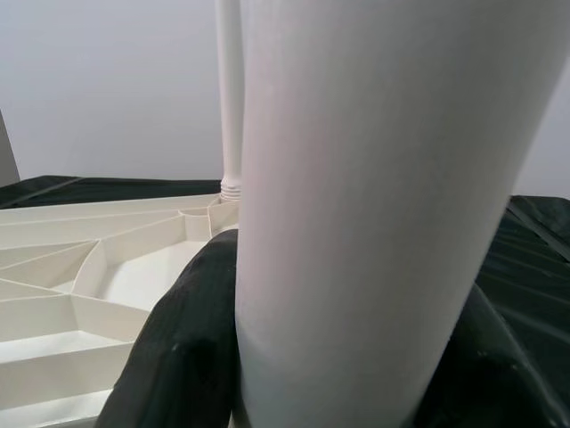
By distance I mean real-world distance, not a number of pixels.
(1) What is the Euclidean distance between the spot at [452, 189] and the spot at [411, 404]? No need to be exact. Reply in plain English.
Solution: Looks like 4 cm.
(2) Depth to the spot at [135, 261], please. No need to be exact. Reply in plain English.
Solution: I'd say 36 cm.
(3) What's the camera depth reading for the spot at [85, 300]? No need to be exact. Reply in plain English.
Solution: It's about 26 cm away.
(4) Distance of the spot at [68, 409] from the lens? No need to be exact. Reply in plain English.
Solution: Depth: 22 cm.
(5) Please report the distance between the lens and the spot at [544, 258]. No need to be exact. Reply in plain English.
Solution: I'd estimate 43 cm.
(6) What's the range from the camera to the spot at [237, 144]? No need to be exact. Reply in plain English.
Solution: Roughly 42 cm.
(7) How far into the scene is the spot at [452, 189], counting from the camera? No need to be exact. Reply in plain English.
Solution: 5 cm or so.
